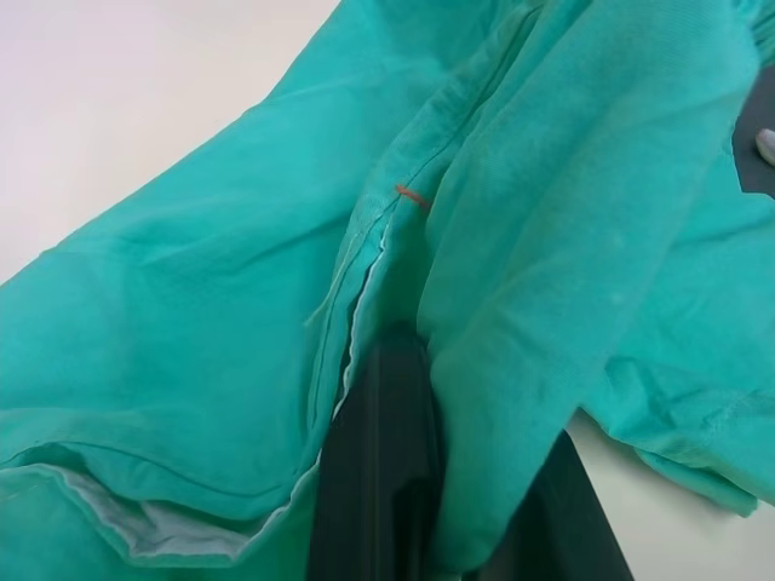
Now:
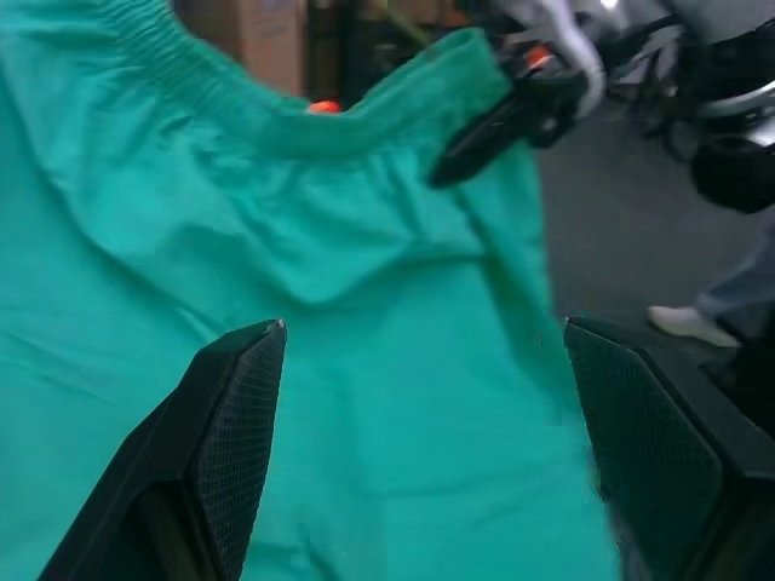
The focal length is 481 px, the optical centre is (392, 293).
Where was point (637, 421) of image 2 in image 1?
on the gripper
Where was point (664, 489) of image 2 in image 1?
on the gripper
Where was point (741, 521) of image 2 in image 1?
on the gripper
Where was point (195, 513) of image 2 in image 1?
on the gripper
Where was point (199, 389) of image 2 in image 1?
on the gripper
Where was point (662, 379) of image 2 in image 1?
on the gripper
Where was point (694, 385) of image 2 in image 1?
on the gripper
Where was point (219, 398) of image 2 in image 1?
on the gripper
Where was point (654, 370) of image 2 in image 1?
on the gripper
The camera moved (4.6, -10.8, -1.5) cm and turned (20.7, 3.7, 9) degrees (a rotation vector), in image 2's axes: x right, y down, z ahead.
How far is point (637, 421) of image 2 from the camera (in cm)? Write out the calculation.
In image 1: it moves with the camera, so can't triangulate
Estimated depth ≈ 7.8 cm
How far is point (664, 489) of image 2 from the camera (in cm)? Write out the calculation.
In image 1: it moves with the camera, so can't triangulate
Estimated depth ≈ 7.0 cm
